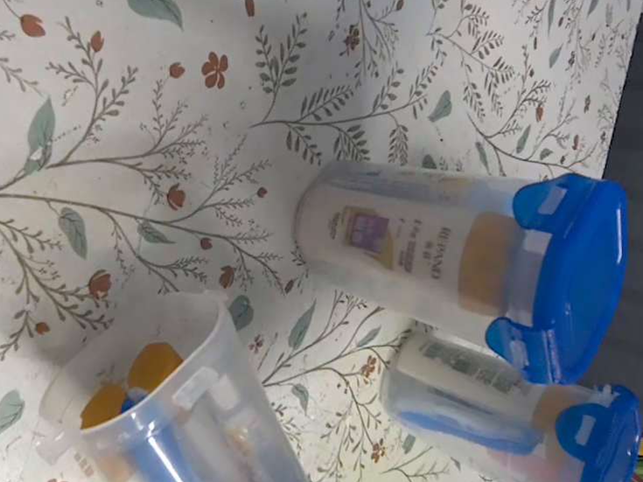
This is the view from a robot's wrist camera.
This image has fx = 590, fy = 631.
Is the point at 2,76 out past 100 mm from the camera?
yep
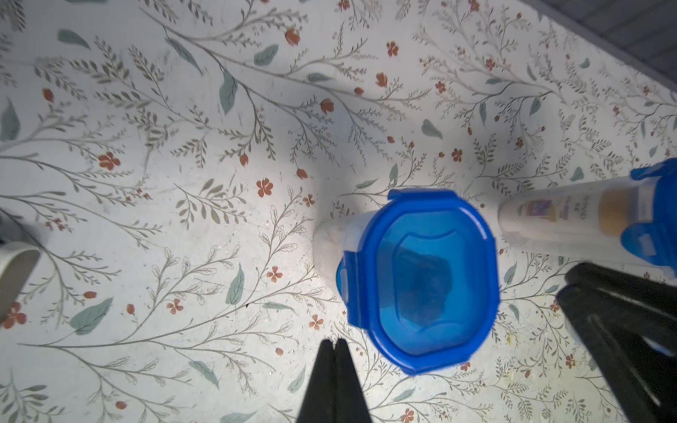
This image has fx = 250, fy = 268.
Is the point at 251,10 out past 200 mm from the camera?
yep
